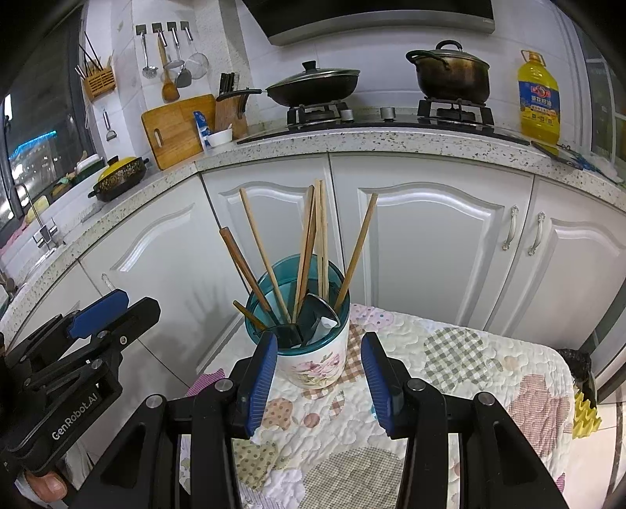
Say how far the spot at pixel (379,246) is from the spot at pixel (191,296). I need it in centimeters. 62
Are the camera and the spot at pixel (182,111) less than 40 centimetres apart? Write 1 for yes and 0 for no. 0
Say which is more distant from the camera: the spot at pixel (379,246) or the spot at pixel (304,289). spot at pixel (379,246)
Could you figure out which of the spot at pixel (400,275) and the spot at pixel (191,296) is farther away? spot at pixel (191,296)
